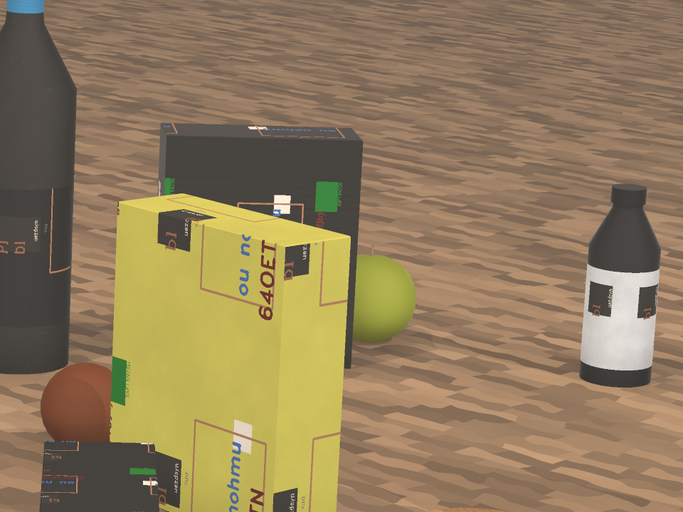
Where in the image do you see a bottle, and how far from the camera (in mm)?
(621,294), 2220 mm

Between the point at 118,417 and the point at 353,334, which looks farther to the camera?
the point at 353,334

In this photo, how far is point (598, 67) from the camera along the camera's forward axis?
4169 mm

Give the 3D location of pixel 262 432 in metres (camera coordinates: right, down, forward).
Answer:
(-0.053, 0.117, 1.759)

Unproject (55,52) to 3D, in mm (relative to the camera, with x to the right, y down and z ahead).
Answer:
(-234, -166, 2155)

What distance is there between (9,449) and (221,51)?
221.2 centimetres

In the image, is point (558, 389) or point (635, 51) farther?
point (635, 51)

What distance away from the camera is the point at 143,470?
5.588 ft

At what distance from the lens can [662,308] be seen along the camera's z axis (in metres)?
2.54

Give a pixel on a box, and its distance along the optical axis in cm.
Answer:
(230, 353), 177.3 cm

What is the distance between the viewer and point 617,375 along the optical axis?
2234mm

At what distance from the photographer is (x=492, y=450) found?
2030 mm

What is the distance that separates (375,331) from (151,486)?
671 millimetres

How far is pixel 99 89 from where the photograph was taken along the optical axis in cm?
368.4

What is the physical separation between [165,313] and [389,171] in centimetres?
138.1

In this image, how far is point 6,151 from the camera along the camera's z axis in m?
2.14

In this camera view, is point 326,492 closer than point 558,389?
Yes

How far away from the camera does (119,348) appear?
185.5 centimetres

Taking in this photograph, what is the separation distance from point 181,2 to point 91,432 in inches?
112.12
